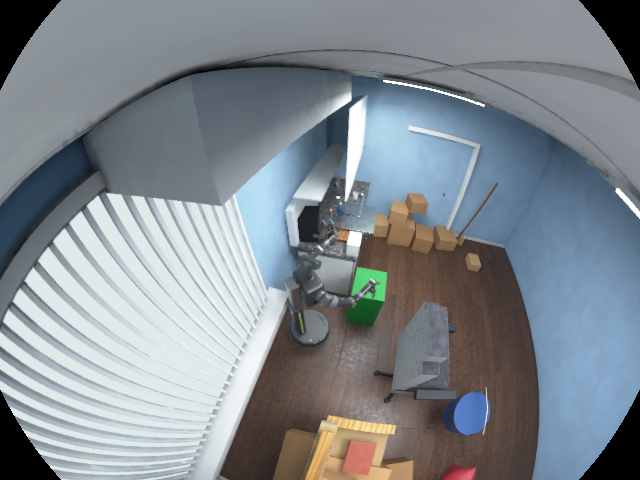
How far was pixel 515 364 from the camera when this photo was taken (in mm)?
1895

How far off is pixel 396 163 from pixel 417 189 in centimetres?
65.7

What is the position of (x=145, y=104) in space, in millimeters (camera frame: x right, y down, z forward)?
(-303, -236, 226)

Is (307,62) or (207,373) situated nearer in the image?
(307,62)

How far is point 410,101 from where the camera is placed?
8.585ft

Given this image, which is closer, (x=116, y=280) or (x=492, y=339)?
(x=116, y=280)

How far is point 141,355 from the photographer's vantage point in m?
0.62

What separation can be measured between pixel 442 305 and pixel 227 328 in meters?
3.03

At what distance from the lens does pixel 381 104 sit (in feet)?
9.18

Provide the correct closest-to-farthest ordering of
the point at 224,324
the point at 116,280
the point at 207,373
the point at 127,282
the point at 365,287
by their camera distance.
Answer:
1. the point at 116,280
2. the point at 127,282
3. the point at 207,373
4. the point at 224,324
5. the point at 365,287

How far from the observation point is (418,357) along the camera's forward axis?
45.43 inches

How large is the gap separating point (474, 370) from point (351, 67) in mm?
3520

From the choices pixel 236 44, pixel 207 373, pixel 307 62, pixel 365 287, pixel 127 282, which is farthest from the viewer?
pixel 365 287

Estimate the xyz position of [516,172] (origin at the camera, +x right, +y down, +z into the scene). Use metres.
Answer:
(3.663, -1.258, 2.617)

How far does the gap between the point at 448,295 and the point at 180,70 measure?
3.81 m

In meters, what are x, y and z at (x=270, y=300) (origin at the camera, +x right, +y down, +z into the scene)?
(-0.511, 0.625, 2.097)

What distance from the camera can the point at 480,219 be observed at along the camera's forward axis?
139.48 inches

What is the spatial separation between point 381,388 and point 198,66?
293.7cm

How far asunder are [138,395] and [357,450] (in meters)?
1.65

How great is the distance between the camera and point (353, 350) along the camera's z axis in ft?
8.14

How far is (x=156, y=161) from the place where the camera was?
1.023 feet

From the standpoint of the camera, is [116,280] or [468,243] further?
[468,243]

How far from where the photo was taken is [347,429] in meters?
1.36
